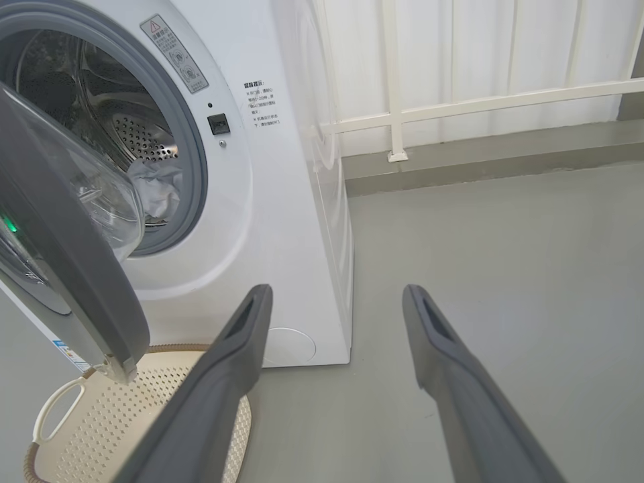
### Looking at this photo, what's the depth of the spot at x=25, y=330 in centimeters? Round it.
87 centimeters

### Say the depth of the clothes seen at x=156, y=188. In centimeters, please. Round it.
53 centimeters

### Let me know the depth of the spot at x=25, y=339. In centimeters, please. Round it.
83 centimeters

### How much is the distance from the spot at x=25, y=339 to the clothes seen at x=156, y=188 in centimeters? Round it.
68 centimeters

### Measure the spot at x=156, y=400 to the spot at x=25, y=330, straight line. In centimeters, please. Round it.
58 centimeters

### Depth order question: does the spot at x=507, y=278 come after the spot at x=207, y=170 going away from the camera?
yep

### Looking at this photo, what's the depth of the spot at x=602, y=93 in centimeters? Round it.
101 centimeters

### Tell me how far into the scene the spot at x=156, y=400 sits, measured from the camera. In centimeters, please. Round it.
58 centimeters

